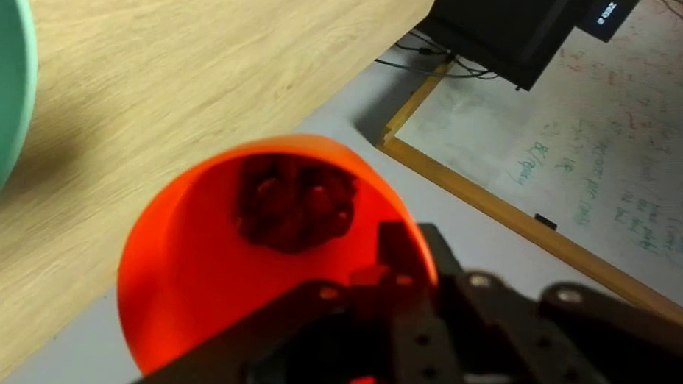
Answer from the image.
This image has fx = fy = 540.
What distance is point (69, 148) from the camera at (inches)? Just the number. 12
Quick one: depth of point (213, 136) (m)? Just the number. 0.48
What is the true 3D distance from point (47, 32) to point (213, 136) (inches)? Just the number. 9
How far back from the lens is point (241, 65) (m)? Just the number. 0.46
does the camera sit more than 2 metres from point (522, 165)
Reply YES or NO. NO
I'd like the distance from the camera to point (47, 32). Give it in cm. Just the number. 25
